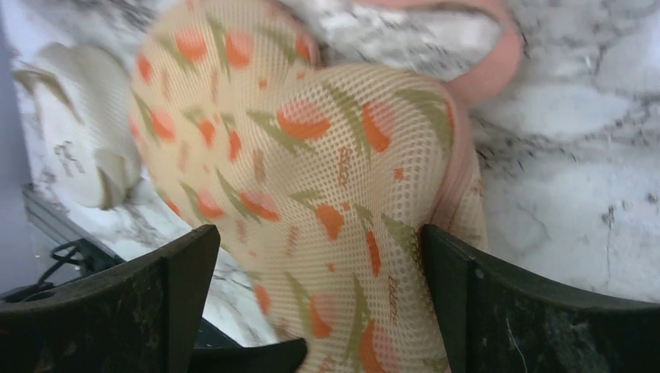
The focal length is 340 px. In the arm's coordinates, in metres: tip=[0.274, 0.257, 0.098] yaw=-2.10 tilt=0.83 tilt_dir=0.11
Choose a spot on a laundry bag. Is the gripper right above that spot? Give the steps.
Laundry bag: at (310, 155)
Spot straight below the gripper: (342, 216)
Error right in the picture ≈ -0.021 m
Error up in the picture ≈ 0.028 m
Picture right, in the arm's axes = (cos(yaw), sin(yaw)) = (cos(-2.10), sin(-2.10)) = (-0.505, -0.863)
Picture up, in the arm's axes = (-sin(yaw), cos(yaw)) = (0.863, -0.505)
Move = error right × picture right + error up × picture up = -0.021 × (-0.505, -0.863) + 0.028 × (0.863, -0.505) = (0.035, 0.004) m
Target = tip + move = (0.274, 0.257) + (0.035, 0.004) = (0.309, 0.261) m
Distance to move = √(0.035² + 0.004²) = 0.035 m
Lined up (within 0.02 m)? 0.035 ≥ 0.02, so no
